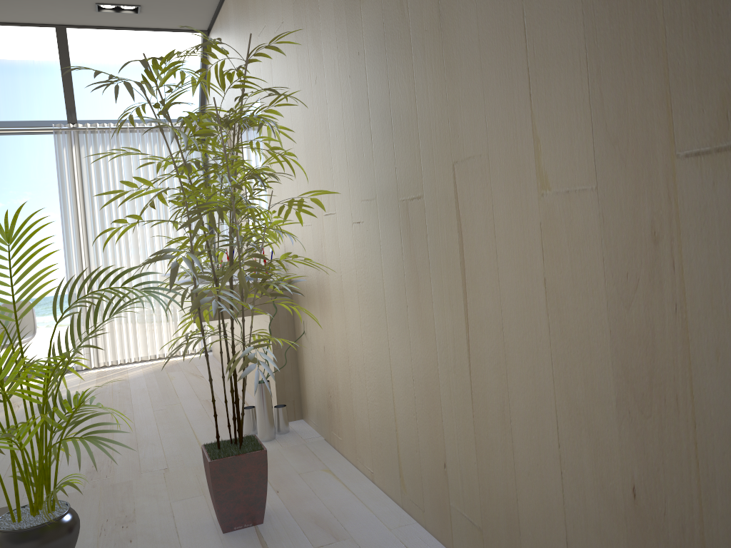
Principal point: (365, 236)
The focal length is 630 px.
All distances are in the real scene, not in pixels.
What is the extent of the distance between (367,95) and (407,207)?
0.49m

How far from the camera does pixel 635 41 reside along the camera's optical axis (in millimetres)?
1121

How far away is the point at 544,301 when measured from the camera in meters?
1.42

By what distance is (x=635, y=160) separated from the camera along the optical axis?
1.14m

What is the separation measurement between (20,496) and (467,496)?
6.50 feet

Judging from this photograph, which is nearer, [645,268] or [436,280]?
[645,268]

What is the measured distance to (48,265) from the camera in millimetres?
14552

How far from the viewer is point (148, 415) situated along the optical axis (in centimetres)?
380

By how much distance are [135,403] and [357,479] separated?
84.7 inches

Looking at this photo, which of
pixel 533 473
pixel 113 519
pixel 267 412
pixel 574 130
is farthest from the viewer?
pixel 267 412

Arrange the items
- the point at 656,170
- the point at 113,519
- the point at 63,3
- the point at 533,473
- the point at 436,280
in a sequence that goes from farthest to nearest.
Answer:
1. the point at 63,3
2. the point at 113,519
3. the point at 436,280
4. the point at 533,473
5. the point at 656,170

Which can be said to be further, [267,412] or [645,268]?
[267,412]

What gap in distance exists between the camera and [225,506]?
2168mm

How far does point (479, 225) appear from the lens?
5.39 ft

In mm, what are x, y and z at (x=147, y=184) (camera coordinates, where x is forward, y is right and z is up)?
(2122, -732, 174)

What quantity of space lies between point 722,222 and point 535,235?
473 millimetres

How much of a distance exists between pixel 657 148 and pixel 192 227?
5.04 m

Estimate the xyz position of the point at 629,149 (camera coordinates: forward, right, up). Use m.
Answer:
(1.15, 0.48, 0.16)

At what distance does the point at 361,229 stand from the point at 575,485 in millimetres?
1277

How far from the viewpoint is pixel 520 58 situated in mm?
1426

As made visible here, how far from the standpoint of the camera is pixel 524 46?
1412mm

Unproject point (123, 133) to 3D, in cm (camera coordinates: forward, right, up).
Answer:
(550, -210, 90)

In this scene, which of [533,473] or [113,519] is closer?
[533,473]
